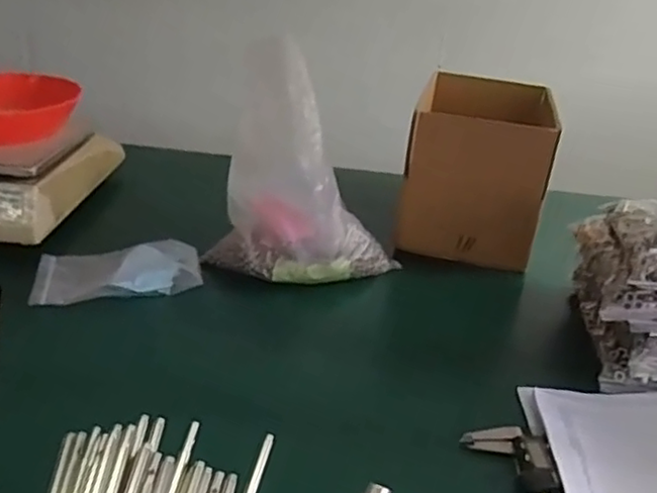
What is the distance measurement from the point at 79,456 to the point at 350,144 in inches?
65.68

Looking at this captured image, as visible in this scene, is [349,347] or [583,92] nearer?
[349,347]

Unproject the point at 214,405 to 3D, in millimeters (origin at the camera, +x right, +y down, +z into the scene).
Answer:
(-128, 179, 760)

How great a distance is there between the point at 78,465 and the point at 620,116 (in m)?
1.081

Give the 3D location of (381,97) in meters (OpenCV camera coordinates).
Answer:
(0.154, -0.433, 1.965)

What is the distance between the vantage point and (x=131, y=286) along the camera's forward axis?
0.757 m

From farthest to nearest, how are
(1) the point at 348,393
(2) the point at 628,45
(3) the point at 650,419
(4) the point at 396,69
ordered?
1. (4) the point at 396,69
2. (2) the point at 628,45
3. (1) the point at 348,393
4. (3) the point at 650,419

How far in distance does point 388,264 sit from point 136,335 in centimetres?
30.7

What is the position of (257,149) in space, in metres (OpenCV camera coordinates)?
(-0.081, -0.110, 0.766)

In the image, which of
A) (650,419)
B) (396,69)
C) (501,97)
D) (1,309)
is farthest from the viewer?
(396,69)

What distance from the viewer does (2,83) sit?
0.945 metres

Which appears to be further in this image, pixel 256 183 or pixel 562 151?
pixel 562 151

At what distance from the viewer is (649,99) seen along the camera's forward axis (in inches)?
44.57

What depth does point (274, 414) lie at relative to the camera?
0.772 meters

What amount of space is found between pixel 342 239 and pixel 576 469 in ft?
1.172

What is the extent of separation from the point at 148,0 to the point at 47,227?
1.302 meters

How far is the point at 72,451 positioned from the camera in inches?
15.70

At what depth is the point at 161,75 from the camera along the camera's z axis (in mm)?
2041

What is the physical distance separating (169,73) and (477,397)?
5.210 feet

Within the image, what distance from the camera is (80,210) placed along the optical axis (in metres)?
0.920

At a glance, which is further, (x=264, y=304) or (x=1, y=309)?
(x=264, y=304)

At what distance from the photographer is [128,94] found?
2.030 metres

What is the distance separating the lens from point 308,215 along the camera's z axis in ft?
2.438
